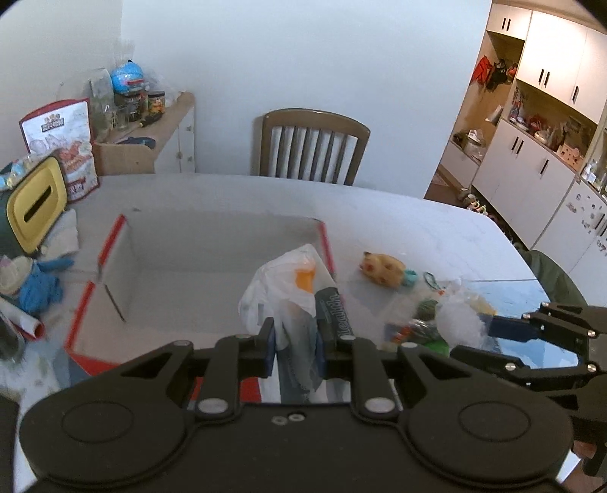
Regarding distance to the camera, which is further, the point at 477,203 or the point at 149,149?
the point at 477,203

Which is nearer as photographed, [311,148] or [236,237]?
[236,237]

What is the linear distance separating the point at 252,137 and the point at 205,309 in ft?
3.360

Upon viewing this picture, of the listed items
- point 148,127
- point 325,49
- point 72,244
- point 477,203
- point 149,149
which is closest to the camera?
point 72,244

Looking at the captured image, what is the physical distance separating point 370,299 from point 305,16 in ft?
3.565

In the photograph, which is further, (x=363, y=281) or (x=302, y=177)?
(x=302, y=177)

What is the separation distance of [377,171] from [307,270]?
4.522ft

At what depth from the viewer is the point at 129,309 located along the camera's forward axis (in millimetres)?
346

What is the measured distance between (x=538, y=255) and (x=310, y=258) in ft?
2.865

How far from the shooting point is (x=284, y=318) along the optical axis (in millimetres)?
140

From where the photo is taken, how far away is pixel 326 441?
0.162ft

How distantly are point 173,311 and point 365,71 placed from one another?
1189 mm

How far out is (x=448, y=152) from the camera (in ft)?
8.981

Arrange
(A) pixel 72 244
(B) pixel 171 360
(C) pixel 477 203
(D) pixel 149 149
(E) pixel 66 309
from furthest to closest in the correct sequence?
1. (C) pixel 477 203
2. (D) pixel 149 149
3. (A) pixel 72 244
4. (E) pixel 66 309
5. (B) pixel 171 360

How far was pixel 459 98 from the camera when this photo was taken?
3.601ft

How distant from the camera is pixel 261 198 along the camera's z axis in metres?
0.581

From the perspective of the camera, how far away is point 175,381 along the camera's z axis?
71 millimetres

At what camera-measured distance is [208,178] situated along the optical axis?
2.003ft

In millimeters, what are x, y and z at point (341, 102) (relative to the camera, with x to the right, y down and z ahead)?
(194, -693, 1110)

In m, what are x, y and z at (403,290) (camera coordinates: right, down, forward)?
(0.181, 0.055, 0.462)

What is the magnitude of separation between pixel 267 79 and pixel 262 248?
94.6cm

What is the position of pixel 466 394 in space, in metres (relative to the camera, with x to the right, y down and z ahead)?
(0.043, 0.034, 0.056)

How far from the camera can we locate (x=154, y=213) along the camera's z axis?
1.107 feet
